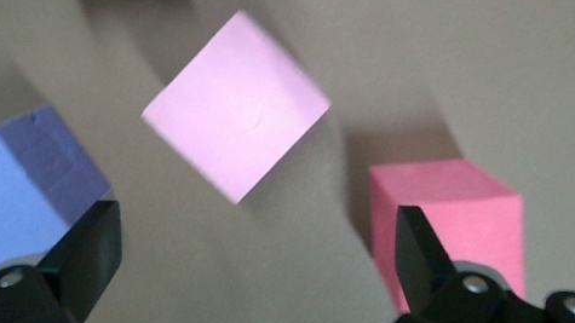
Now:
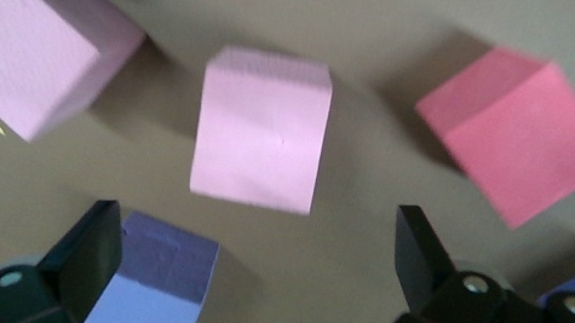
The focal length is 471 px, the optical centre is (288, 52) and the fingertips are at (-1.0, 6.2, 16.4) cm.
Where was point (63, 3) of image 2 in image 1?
out of view
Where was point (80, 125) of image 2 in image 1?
out of view
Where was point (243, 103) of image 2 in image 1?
[251, 64]
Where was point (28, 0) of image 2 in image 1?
out of view
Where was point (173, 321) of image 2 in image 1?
[35, 230]
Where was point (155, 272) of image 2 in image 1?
[44, 173]
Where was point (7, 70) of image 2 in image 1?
out of view
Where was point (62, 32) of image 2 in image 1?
out of view
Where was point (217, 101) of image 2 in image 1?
[228, 46]
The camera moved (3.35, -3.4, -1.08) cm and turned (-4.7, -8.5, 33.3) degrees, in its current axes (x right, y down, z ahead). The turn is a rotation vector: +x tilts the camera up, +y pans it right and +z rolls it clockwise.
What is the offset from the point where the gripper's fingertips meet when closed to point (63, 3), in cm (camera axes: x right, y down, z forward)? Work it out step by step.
In image 1: out of view, so can't triangulate
Depth ≈ 22.8 cm
Right of the camera = (x - centre x) * depth / focal length = (63 - 288) * 22.8 / 471 = -10.9 cm
Down from the camera = (y - centre y) * depth / focal length = (3 - 52) * 22.8 / 471 = -2.4 cm
From the fingertips = (right, down, depth) - fingertips = (-10.9, -2.4, 22.8) - (-1.0, 6.2, 16.4) = (-9.9, -8.6, 6.4) cm
Between the fingers? no
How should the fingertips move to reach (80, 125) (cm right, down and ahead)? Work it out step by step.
In image 1: out of view, so can't triangulate
Depth ≈ 28.8 cm
Right of the camera = (x - centre x) * depth / focal length = (80 - 288) * 28.8 / 471 = -12.7 cm
Down from the camera = (y - centre y) * depth / focal length = (125 - 52) * 28.8 / 471 = 4.5 cm
From the fingertips = (right, down, depth) - fingertips = (-12.7, 4.5, 28.8) - (-1.0, 6.2, 16.4) = (-11.7, -1.7, 12.4) cm
Between the fingers? no
